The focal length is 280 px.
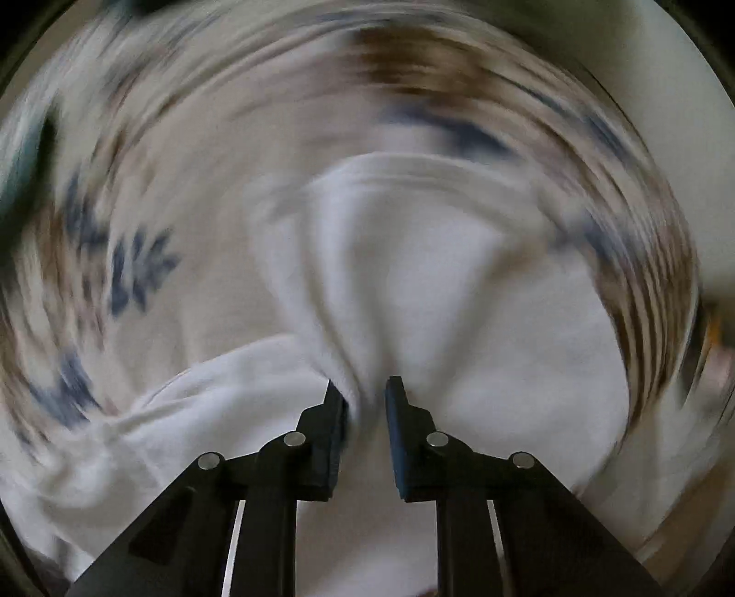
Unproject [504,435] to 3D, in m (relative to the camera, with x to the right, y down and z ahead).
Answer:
(0.068, 0.060, 0.115)

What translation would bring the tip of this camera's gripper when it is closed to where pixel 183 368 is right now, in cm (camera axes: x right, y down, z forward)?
(-11.5, -0.1, 2.1)

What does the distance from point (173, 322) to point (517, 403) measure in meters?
0.204

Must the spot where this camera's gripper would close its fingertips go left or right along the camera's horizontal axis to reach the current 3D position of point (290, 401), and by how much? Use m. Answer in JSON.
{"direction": "left", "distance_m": 0.035}

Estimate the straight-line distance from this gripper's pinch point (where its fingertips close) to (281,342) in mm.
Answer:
47

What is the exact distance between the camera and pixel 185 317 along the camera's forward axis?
0.153 metres

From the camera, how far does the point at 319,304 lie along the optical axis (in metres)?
0.126

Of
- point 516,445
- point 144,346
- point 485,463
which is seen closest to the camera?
point 485,463

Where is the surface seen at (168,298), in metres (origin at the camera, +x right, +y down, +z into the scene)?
(-0.129, -0.009, 0.155)

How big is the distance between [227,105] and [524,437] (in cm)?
30.1

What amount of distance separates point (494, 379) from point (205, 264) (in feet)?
0.576

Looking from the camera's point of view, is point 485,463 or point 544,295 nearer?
point 485,463

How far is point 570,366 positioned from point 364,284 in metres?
0.118

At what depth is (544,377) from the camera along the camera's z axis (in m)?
0.120

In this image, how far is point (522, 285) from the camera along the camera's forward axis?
125 mm

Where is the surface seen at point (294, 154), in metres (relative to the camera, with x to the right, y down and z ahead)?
(-0.043, -0.098, 0.152)

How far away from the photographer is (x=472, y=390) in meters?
0.121

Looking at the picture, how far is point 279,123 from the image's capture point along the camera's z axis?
0.157 meters

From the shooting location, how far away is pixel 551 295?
123 mm

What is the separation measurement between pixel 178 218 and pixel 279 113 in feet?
0.336

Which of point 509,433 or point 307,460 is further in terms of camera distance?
point 509,433

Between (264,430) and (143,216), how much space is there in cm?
18.0

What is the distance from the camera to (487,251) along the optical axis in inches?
4.77

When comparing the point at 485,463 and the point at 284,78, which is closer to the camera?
the point at 485,463

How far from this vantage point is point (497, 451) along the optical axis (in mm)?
115

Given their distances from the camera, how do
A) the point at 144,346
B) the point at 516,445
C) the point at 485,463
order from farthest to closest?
the point at 144,346
the point at 516,445
the point at 485,463

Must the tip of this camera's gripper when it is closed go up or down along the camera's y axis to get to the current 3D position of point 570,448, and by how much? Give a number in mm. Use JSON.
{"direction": "down", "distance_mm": 40}
